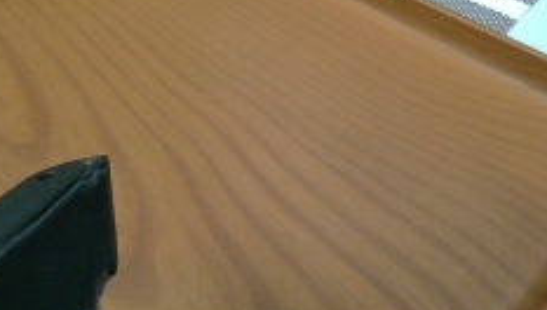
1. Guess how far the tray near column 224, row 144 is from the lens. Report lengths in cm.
About 18.5 cm
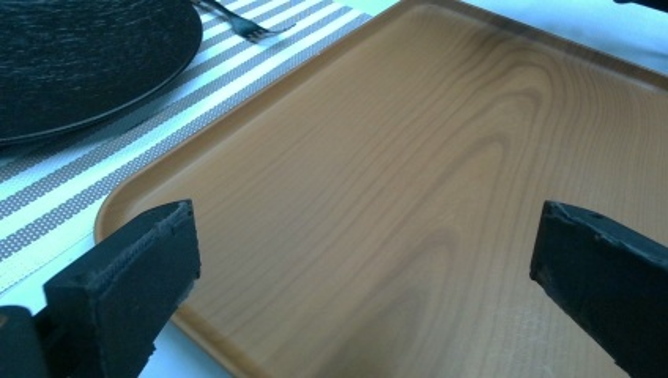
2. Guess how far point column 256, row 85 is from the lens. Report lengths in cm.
About 24.6 cm
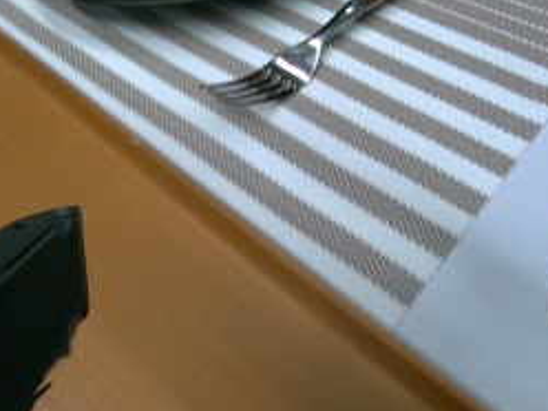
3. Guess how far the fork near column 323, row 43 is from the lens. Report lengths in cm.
About 23.5 cm
